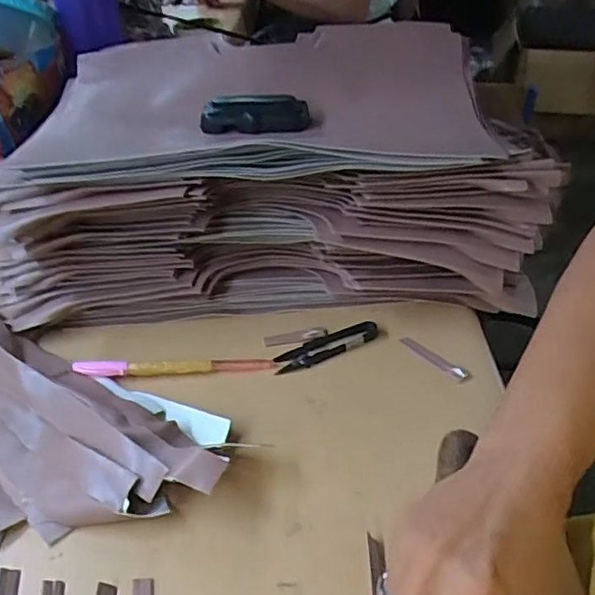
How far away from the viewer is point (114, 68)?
26.20 inches

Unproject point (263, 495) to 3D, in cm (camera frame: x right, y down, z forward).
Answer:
(-2.2, 13.2, 37.8)

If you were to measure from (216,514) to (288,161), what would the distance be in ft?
0.90

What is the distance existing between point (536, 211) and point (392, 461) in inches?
9.38

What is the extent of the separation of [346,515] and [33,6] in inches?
26.87

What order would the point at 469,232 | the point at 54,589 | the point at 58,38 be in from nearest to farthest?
the point at 54,589
the point at 469,232
the point at 58,38

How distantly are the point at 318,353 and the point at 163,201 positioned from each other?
17.9 centimetres

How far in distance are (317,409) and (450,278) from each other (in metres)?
0.17

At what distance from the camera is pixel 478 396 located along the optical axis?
0.44m

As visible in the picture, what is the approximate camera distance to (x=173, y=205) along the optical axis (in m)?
0.47

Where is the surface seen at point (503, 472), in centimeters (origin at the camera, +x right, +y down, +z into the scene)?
(9.8, 8.3, 27.1)

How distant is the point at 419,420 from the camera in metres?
0.43

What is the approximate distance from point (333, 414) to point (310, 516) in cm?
8.6

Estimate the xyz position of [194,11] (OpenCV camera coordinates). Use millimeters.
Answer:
(-218, -605, 1211)

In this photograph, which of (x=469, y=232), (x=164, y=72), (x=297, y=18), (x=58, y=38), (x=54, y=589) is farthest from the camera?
(x=297, y=18)

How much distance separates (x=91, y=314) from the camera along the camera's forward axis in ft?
1.72

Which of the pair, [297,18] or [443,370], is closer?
[443,370]

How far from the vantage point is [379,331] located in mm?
508

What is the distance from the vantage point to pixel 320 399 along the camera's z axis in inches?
17.43

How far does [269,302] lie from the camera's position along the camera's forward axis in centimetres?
53.1

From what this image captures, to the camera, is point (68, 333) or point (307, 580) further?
point (68, 333)

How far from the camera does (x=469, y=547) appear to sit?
24.1 cm

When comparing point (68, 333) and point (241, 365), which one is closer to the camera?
point (241, 365)
